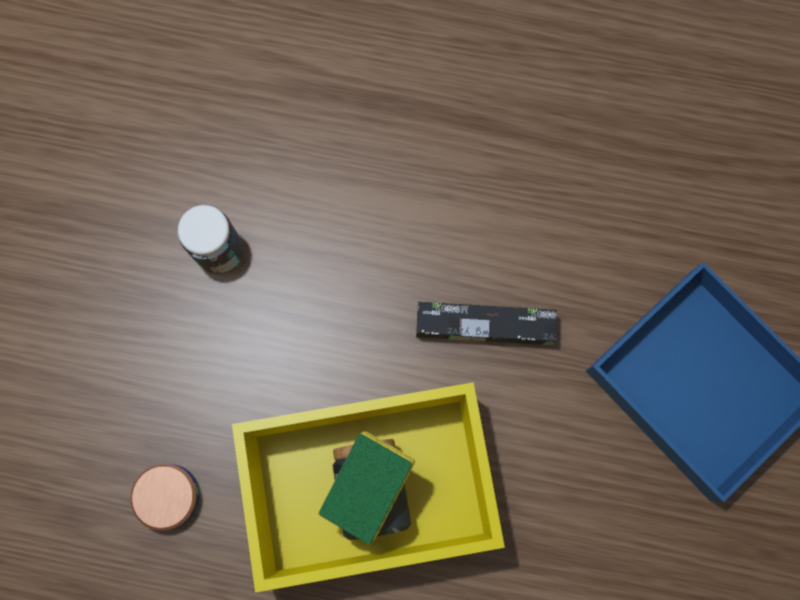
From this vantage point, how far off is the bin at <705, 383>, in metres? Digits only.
1.28

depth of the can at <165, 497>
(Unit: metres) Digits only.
1.21

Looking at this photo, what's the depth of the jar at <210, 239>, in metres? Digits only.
1.19

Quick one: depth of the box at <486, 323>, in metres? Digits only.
1.25

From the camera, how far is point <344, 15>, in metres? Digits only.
1.38

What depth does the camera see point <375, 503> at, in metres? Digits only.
1.12

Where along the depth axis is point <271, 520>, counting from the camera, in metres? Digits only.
1.24

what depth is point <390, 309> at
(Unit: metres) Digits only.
1.30

